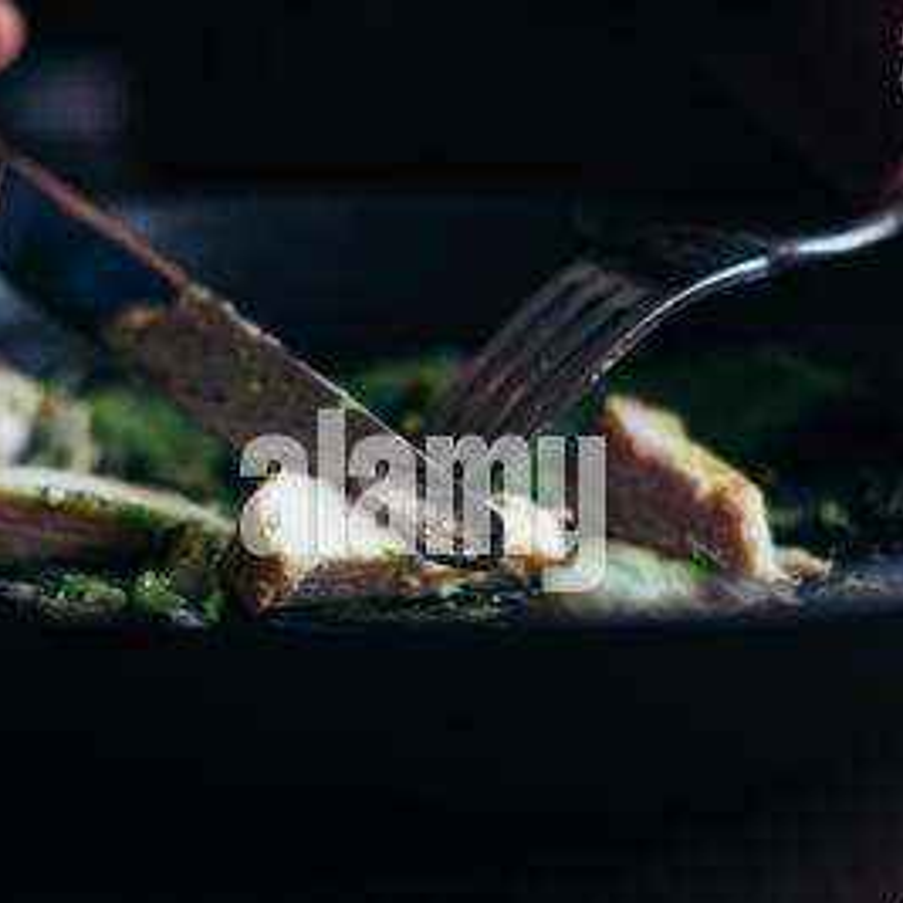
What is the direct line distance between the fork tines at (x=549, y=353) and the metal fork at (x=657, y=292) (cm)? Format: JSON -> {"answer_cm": 2.4}
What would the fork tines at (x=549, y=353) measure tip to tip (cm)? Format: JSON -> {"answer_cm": 5.0}
